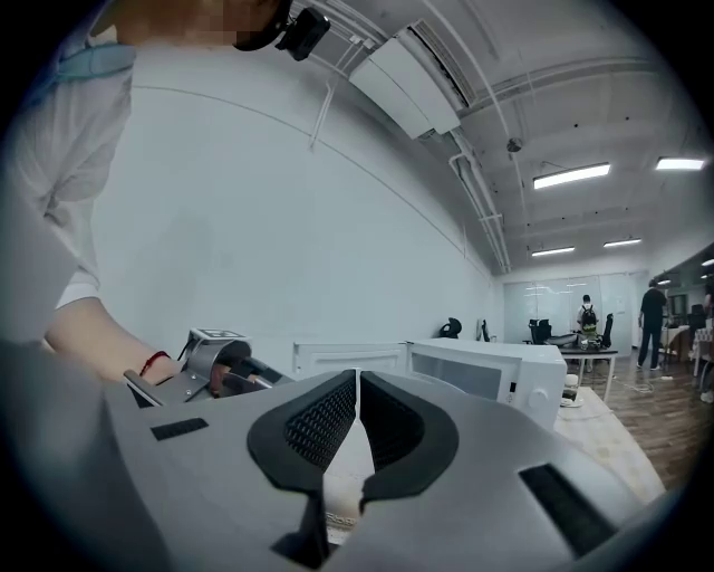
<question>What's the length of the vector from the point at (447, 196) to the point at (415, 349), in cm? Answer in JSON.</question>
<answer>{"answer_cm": 272.0}</answer>
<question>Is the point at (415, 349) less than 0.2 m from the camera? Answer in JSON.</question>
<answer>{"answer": false}</answer>
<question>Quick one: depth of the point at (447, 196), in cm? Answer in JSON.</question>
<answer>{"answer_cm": 229.6}</answer>
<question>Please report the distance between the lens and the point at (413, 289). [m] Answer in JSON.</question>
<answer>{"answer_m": 1.377}</answer>
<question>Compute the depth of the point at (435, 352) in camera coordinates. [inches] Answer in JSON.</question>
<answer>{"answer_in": 17.0}</answer>
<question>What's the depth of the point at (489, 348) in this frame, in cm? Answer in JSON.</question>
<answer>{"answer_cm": 39.9}</answer>
